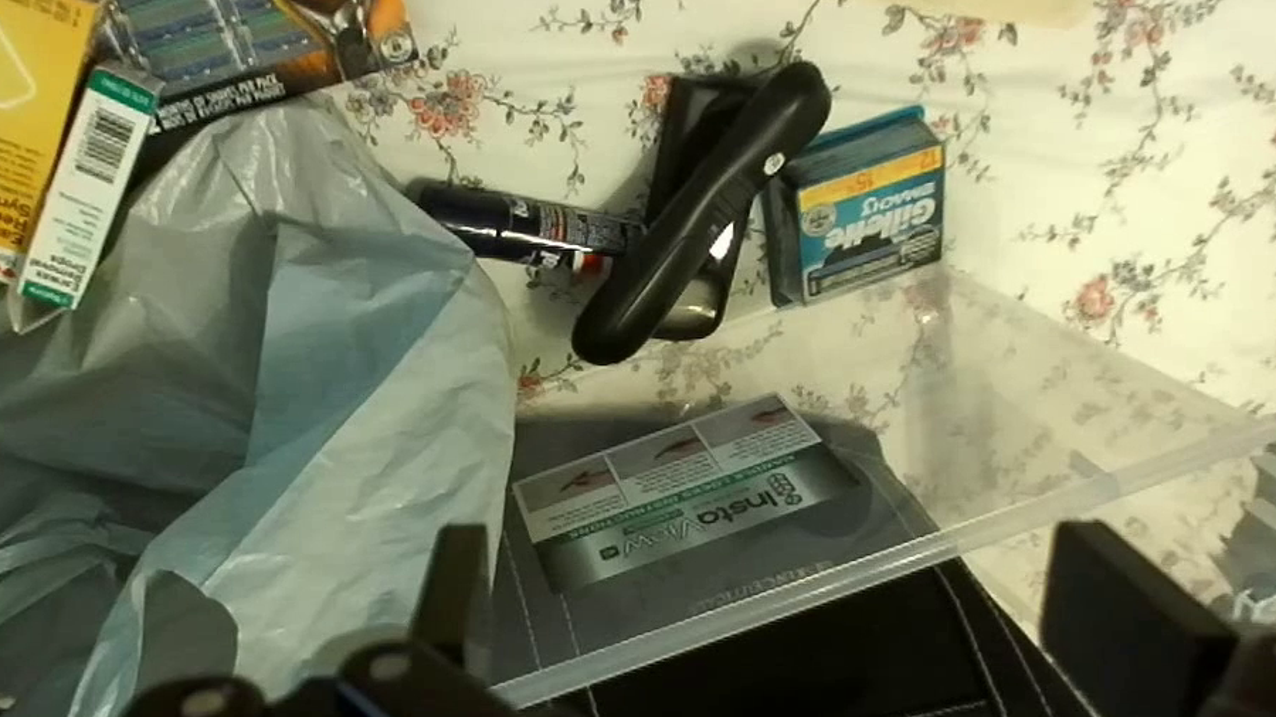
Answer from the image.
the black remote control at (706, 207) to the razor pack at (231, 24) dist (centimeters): 24.7
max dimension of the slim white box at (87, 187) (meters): 0.124
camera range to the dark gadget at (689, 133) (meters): 0.560
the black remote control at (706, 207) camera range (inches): 21.7
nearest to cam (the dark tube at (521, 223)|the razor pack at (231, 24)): razor pack
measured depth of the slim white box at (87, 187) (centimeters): 44.1
